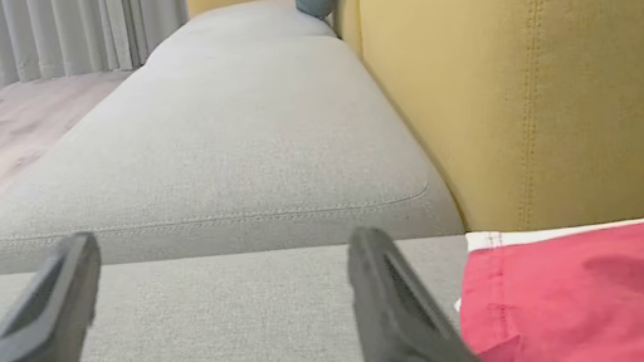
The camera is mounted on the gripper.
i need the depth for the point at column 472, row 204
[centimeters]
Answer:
approx. 67.5 cm
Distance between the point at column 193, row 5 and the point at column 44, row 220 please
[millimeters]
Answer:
approx. 2414 mm
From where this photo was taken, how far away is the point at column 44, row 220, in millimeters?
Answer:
approx. 638 mm
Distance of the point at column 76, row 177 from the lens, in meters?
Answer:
approx. 0.707 m
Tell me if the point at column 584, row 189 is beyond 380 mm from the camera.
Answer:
yes
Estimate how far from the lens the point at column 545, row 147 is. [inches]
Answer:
approx. 22.6 in
